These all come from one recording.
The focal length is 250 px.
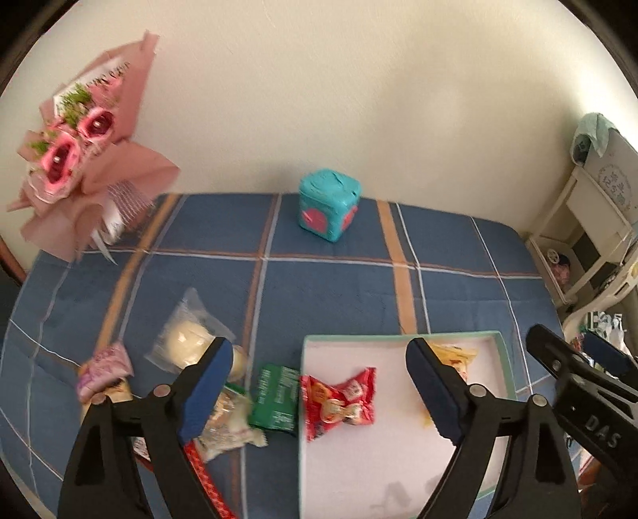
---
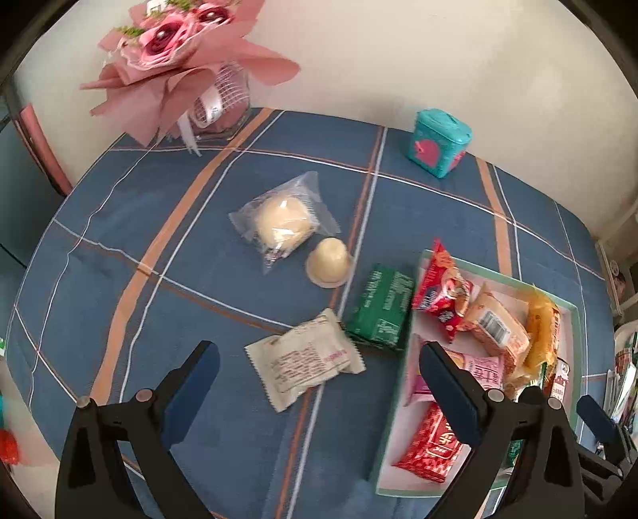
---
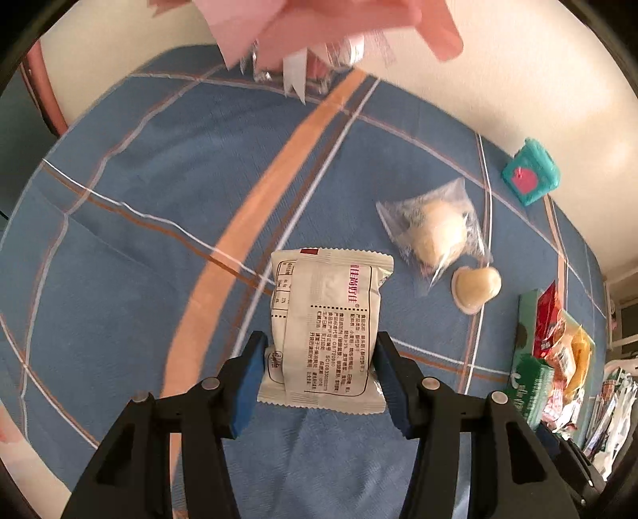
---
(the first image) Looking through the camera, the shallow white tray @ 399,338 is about 0.300 m away.
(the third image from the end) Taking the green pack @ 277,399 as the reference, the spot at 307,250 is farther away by 0.149 m.
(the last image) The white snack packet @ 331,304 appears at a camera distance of 0.113 m.
